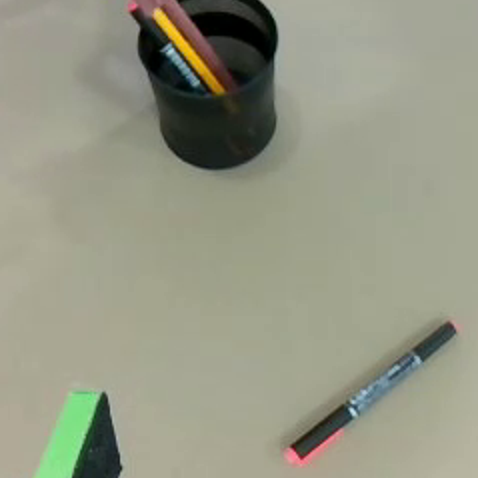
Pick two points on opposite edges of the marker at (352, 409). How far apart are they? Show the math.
Actual size ≈ 13.2 cm
Edge pixels: (289, 459), (455, 328)
Size in the image = √((455 − 289)² + (459 − 328)²) = 211 px
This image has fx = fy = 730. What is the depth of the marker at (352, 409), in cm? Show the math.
Distance from the camera = focal length × actual size / size in the image = 730 × 13.2 / 211 = 45.7 cm
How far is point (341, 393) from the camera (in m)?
0.44
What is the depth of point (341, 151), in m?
0.50
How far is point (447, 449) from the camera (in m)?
0.42
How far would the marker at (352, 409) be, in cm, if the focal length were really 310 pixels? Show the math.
Distance from the camera = focal length × actual size / size in the image = 310 × 13.2 / 211 = 19.4 cm
